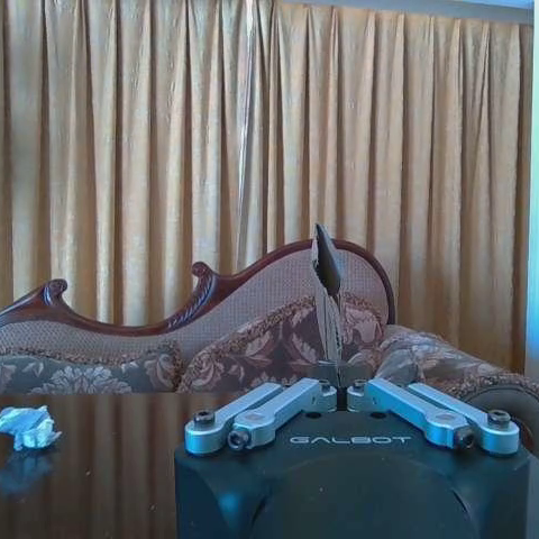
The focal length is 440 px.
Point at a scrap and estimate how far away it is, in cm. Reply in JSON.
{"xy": [27, 427], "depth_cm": 45.4}
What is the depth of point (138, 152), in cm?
223.4
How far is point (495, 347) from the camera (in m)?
2.56
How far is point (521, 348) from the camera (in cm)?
255.7
